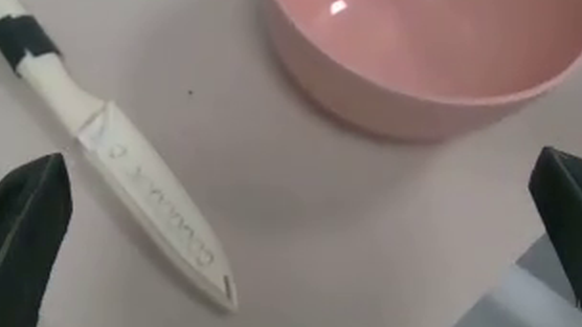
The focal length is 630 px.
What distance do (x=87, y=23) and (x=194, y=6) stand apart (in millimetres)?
57

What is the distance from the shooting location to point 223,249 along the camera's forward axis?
0.270m

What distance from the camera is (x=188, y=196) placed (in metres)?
0.274

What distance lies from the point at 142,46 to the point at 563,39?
0.197 meters

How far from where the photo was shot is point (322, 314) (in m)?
0.262

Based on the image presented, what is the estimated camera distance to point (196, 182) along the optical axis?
284 millimetres

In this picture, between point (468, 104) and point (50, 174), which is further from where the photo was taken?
point (468, 104)

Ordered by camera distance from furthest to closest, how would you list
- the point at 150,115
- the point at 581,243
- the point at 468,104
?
the point at 150,115 → the point at 468,104 → the point at 581,243

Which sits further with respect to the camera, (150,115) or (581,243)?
(150,115)

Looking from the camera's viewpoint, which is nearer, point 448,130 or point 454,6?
point 448,130

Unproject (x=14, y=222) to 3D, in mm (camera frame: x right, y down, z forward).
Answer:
(-45, 10, 98)

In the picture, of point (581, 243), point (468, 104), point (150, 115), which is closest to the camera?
point (581, 243)

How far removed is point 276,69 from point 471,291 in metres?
0.144

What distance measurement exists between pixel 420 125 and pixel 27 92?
0.182 m

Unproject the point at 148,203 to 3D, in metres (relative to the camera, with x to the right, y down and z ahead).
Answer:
(-0.062, 0.018, 0.266)

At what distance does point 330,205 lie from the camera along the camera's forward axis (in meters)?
0.289

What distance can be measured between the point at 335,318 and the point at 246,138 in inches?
3.75

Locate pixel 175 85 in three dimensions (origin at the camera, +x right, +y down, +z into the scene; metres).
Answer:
(-0.058, -0.038, 0.309)

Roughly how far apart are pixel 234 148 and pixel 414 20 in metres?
0.131

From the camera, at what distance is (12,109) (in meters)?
0.287

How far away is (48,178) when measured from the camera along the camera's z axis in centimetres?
11.3

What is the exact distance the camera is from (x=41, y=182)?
0.109 meters

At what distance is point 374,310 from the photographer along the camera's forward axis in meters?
0.267
